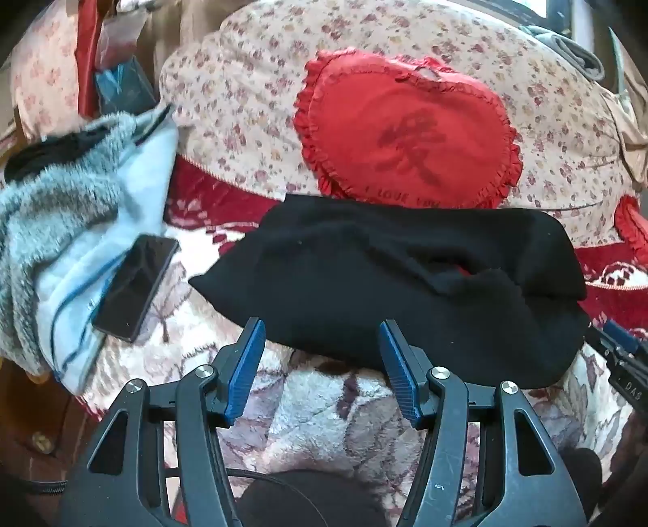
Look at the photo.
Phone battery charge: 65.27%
**Calculate the distance from the spot at (329, 193) to the point @ (405, 283). No need to be exact.**
About 0.29 m

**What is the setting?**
A bed with floral bedding

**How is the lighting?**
The scene is lit brightly enough to see the items clearly.

**In terms of distance to the camera, which is greater: the spot at (424, 176) or the spot at (413, 367)?**
The spot at (424, 176)

**Of the spot at (357, 337) and the point @ (405, 283), which has the smaller depth?**
The spot at (357, 337)

**Judging from the image, how far is the spot at (253, 207) from the spot at (357, 337)? No need to be exact.**
About 0.28 m

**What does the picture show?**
Two dark grippers with blue pads reach toward a black garment on a bed with floral bedding, a red heart-shaped pillow, a phone and a pile of light blue clothing.

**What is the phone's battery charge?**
65.27%

